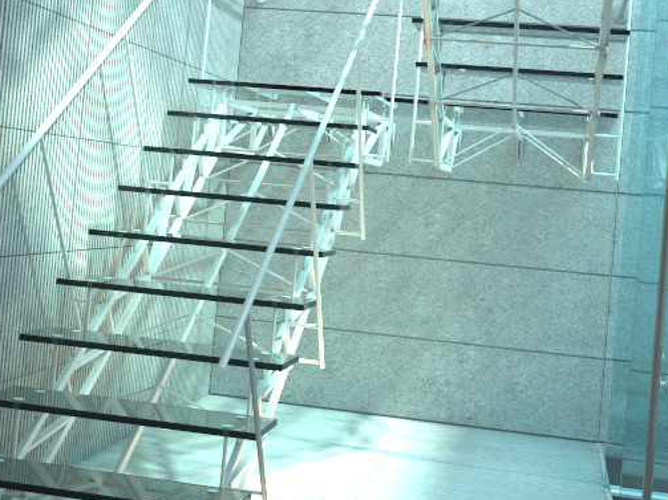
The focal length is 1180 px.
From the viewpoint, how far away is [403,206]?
19.5 feet

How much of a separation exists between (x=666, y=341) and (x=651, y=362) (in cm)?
40

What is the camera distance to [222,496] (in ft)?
10.5

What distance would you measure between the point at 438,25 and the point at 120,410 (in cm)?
204

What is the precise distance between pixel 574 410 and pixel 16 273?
10.0ft

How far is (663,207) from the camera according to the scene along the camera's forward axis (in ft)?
10.2

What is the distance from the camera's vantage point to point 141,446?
192 inches

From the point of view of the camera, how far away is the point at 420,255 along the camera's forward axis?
19.5ft

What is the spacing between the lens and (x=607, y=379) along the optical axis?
5230 mm

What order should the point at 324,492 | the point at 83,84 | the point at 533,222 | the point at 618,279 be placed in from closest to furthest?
the point at 83,84, the point at 324,492, the point at 618,279, the point at 533,222

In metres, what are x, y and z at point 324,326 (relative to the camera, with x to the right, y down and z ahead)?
(-0.05, 0.39, 6.04)

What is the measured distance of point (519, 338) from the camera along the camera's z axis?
586cm

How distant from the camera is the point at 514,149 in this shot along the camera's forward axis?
5.83m

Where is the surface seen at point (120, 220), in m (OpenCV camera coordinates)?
(-0.85, -0.12, 4.66)

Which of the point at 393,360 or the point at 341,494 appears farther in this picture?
the point at 393,360

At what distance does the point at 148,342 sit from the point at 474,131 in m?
2.67

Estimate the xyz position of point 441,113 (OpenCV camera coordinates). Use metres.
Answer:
(0.45, -0.58, 4.93)

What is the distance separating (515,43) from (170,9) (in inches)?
62.1

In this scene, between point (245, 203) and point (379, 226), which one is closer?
point (245, 203)

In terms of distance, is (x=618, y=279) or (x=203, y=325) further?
(x=203, y=325)

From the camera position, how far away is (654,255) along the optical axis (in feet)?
10.8

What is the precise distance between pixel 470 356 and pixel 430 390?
0.27 m

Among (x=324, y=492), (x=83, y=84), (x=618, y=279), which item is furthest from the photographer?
(x=618, y=279)
